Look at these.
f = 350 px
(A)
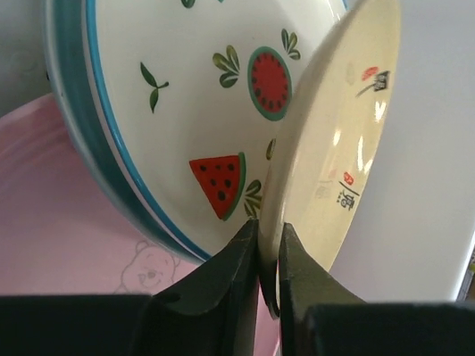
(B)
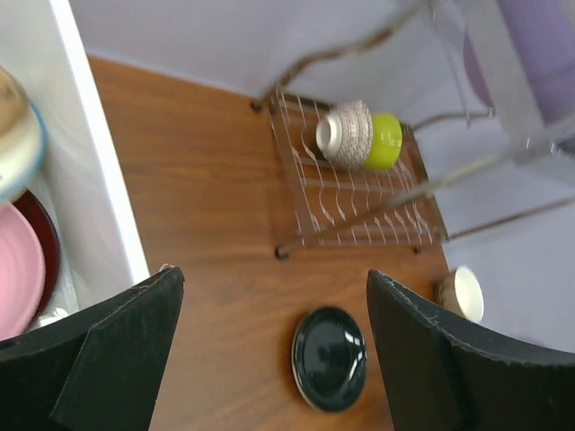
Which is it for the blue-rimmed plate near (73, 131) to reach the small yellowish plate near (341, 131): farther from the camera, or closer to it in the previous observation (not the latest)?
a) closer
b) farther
b)
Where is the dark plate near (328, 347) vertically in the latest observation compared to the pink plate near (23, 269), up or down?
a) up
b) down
b)
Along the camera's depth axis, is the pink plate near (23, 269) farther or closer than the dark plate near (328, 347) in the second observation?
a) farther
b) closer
b)
